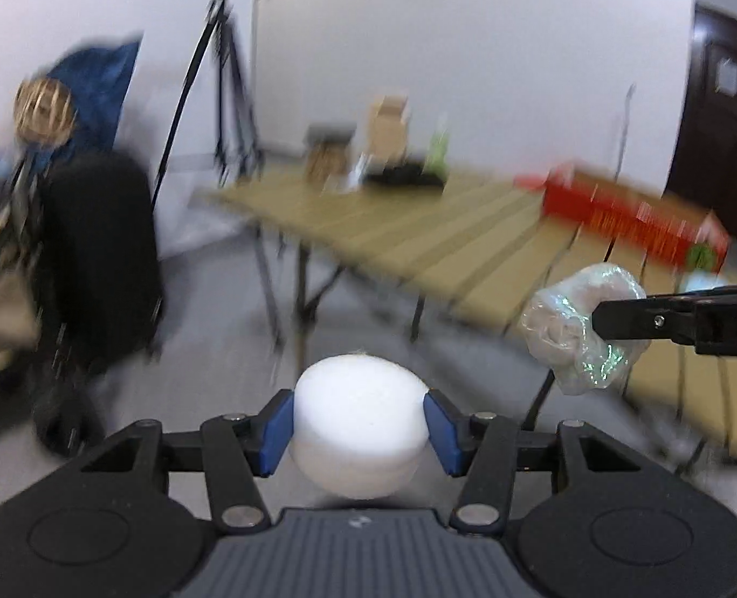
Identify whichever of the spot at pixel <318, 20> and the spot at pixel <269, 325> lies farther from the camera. The spot at pixel <318, 20>.
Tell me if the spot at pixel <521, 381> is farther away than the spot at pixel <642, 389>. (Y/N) Y.
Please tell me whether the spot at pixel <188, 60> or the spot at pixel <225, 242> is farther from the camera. The spot at pixel <225, 242>.
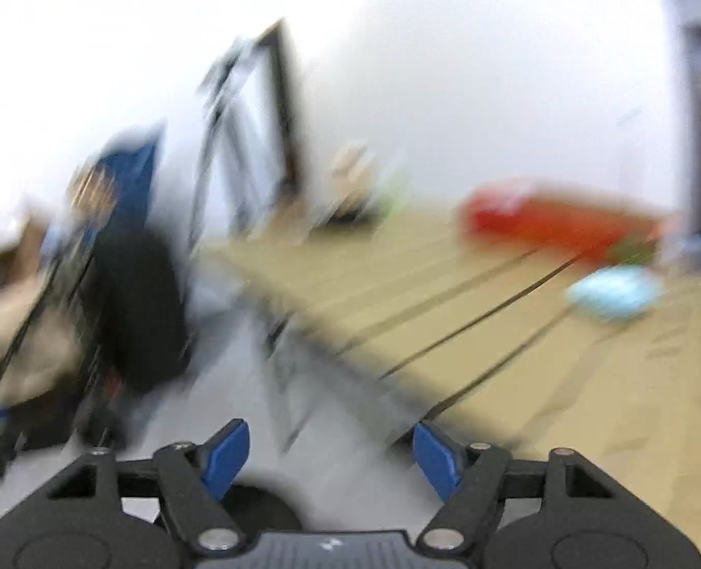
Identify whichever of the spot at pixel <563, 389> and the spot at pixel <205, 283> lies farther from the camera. The spot at pixel <205, 283>.
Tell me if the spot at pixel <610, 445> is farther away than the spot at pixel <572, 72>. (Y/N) N.
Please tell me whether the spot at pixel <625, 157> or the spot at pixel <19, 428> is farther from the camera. The spot at pixel <625, 157>.
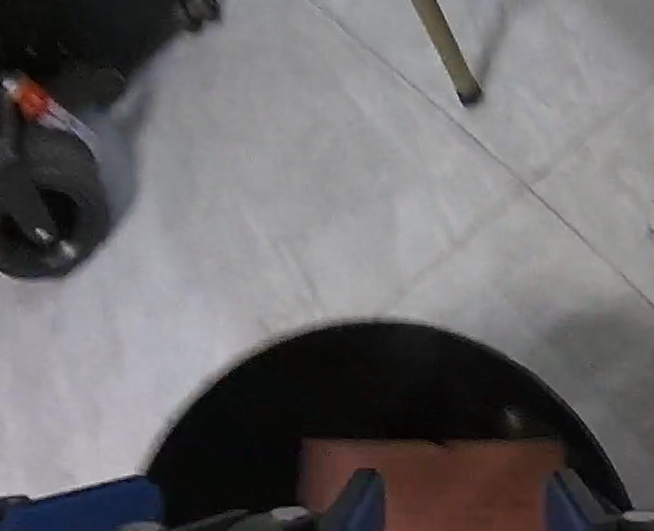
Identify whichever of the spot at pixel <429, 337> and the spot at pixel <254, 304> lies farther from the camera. The spot at pixel <254, 304>.
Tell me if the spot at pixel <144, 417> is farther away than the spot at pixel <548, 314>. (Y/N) Y.
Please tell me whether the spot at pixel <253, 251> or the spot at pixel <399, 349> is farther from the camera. The spot at pixel <253, 251>.
